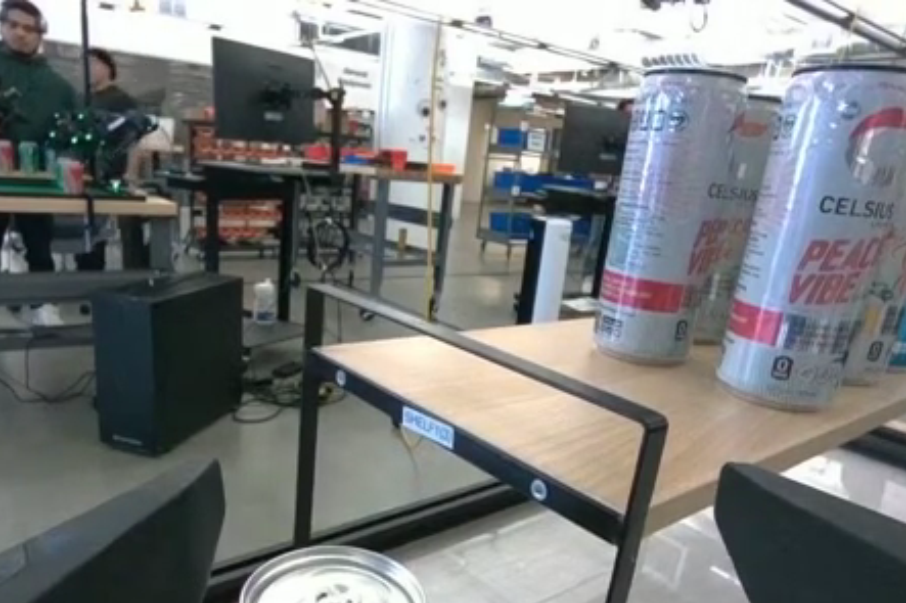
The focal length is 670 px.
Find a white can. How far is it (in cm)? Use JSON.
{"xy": [845, 123], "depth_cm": 29.2}
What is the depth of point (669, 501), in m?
0.232
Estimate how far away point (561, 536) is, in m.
0.484
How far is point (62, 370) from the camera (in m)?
2.993
